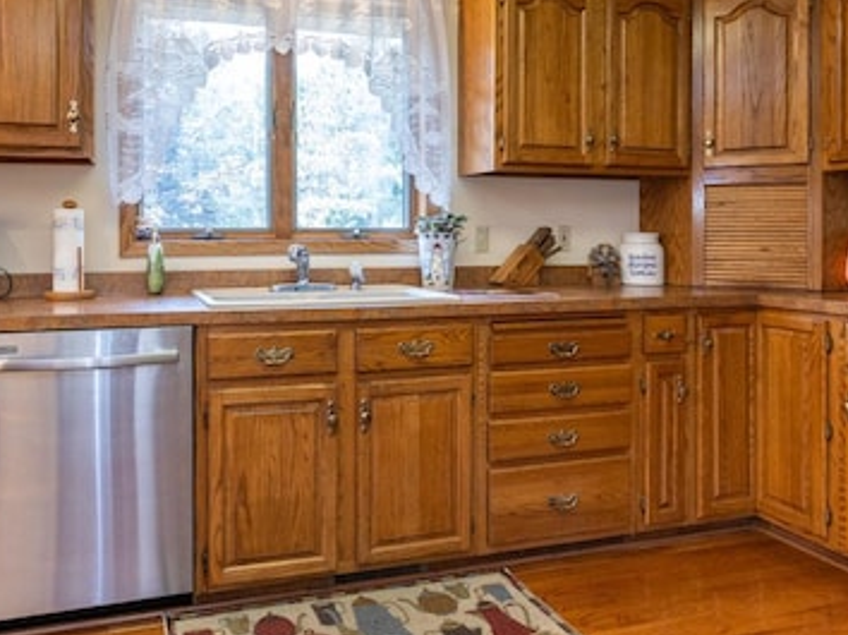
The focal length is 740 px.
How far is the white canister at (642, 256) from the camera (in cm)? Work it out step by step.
Edges: (641, 231), (641, 287)
Real size ≈ 23.9 cm
Size in pixels = 287 − 231 = 56 px
Depth = focal length × real size / size in pixels = 740 × 23.9 / 56 = 315.8 cm
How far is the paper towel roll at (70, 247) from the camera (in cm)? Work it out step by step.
Edges: (68, 198), (67, 296)
Real size ≈ 32.7 cm
Size in pixels = √((68 − 67)² + (296 − 198)²) = 98 px
Depth = focal length × real size / size in pixels = 740 × 32.7 / 98 = 246.9 cm
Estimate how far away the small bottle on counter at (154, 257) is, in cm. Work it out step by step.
Edges: (155, 226), (154, 296)
Real size ≈ 25.0 cm
Size in pixels = √((155 − 154)² + (296 − 226)²) = 70 px
Depth = focal length × real size / size in pixels = 740 × 25.0 / 70 = 264.3 cm
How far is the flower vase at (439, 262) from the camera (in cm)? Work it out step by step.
Edges: (437, 233), (437, 290)
Real size ≈ 22.1 cm
Size in pixels = 290 − 233 = 57 px
Depth = focal length × real size / size in pixels = 740 × 22.1 / 57 = 286.9 cm
